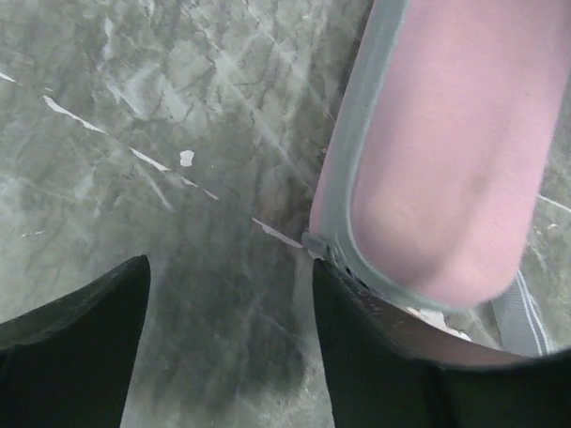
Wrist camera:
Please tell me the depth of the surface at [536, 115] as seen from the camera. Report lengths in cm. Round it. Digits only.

15

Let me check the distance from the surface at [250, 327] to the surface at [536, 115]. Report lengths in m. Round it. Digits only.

0.13

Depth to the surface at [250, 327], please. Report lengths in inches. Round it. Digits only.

7

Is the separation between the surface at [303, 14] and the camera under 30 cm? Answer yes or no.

yes

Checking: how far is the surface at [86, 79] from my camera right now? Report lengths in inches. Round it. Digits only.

6

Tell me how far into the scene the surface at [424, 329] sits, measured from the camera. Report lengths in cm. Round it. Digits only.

9

